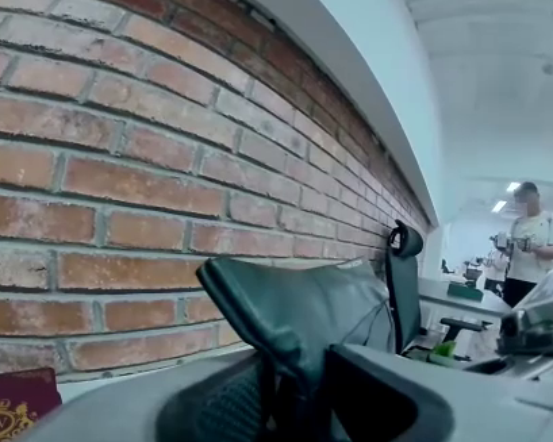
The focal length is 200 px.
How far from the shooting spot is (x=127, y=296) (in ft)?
0.800

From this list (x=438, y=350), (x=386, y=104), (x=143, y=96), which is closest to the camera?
(x=143, y=96)

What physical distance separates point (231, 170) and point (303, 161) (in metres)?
0.196

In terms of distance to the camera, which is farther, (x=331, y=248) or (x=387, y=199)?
(x=387, y=199)

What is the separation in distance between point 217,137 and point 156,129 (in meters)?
0.097

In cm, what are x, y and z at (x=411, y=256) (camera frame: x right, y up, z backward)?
(70.0, -16.8, -91.0)

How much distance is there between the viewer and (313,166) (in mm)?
506

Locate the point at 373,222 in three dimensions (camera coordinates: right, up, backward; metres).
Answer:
(0.408, 0.002, -0.801)

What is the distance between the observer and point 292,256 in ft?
1.541

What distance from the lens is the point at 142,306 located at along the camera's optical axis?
257 mm

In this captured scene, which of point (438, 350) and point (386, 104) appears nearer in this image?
point (386, 104)

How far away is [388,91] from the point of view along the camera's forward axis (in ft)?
1.655

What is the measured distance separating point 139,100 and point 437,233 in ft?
9.199

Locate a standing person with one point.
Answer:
(533, 238)

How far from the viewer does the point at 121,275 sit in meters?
0.240

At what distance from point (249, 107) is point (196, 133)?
122 millimetres

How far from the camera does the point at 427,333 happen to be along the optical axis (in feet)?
6.231

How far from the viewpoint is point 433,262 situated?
78.66 inches
